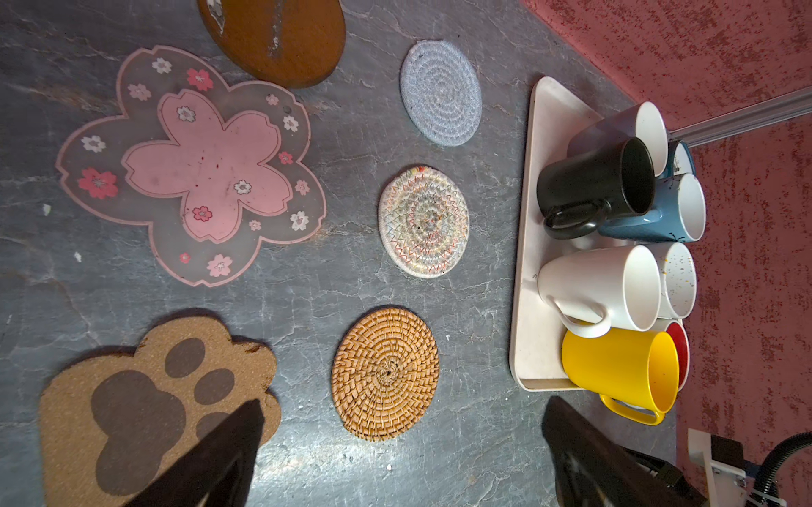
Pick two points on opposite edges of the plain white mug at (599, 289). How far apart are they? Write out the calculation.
True size ≈ 8.6 cm
Edge pixels: (594, 249), (606, 332)
Size in the image = √((606 − 594)² + (332 − 249)²) = 84 px
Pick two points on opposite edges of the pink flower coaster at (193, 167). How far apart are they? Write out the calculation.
True size ≈ 13.7 cm
Edge pixels: (150, 238), (269, 83)
Size in the image = √((269 − 150)² + (238 − 83)²) = 195 px
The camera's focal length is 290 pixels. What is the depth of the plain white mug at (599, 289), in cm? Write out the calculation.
Distance from the camera = focal length × true size ÷ size in the image = 290 × 8.6 ÷ 84 = 29.7 cm
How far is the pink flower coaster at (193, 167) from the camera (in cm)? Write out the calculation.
Distance from the camera = focal length × true size ÷ size in the image = 290 × 13.7 ÷ 195 = 20.4 cm
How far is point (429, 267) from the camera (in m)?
0.284
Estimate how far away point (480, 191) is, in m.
0.333
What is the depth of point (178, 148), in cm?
19.7
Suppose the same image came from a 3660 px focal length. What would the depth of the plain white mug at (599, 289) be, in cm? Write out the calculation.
Distance from the camera = focal length × true size ÷ size in the image = 3660 × 8.6 ÷ 84 = 374.7 cm
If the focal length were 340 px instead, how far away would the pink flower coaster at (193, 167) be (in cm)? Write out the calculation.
Distance from the camera = focal length × true size ÷ size in the image = 340 × 13.7 ÷ 195 = 23.9 cm
